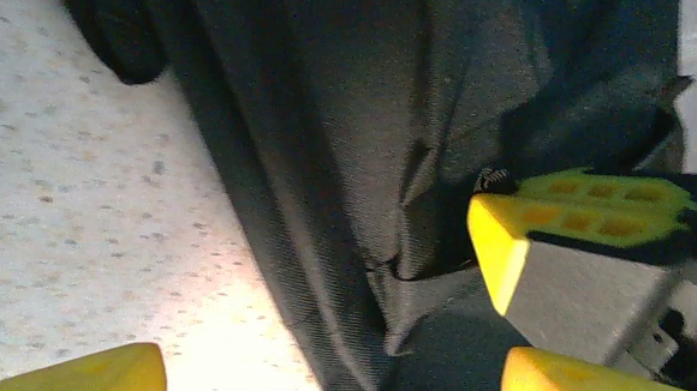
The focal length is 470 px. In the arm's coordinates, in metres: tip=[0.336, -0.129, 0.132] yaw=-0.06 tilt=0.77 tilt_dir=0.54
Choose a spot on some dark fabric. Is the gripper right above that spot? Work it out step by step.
Dark fabric: pixel (365, 59)
Going straight down, the gripper lands at: (147, 269)
Error right in the picture ≈ 0.047 m
Error up in the picture ≈ 0.075 m
Picture right, in the arm's axes = (cos(yaw), sin(yaw)) = (cos(-0.06), sin(-0.06)) = (0.998, -0.060)
Picture up, in the arm's axes = (-sin(yaw), cos(yaw)) = (0.060, 0.998)
Move = error right × picture right + error up × picture up = 0.047 × (0.998, -0.060) + 0.075 × (0.060, 0.998) = (0.051, 0.072) m
Target = tip + move = (0.336, -0.129) + (0.051, 0.072) = (0.387, -0.057) m
Distance to move = √(0.051² + 0.072²) = 0.088 m
Lined up (within 0.02 m)? 0.088 ≥ 0.02, so no
